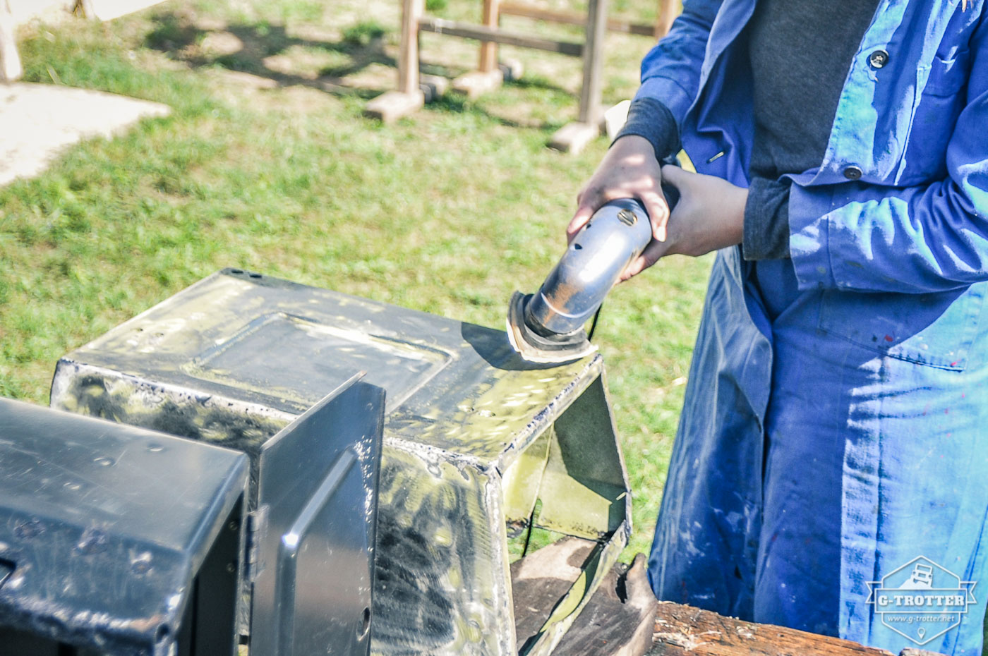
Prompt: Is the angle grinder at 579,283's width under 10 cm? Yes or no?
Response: Yes

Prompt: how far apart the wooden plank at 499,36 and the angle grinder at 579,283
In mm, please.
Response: ~3015 mm

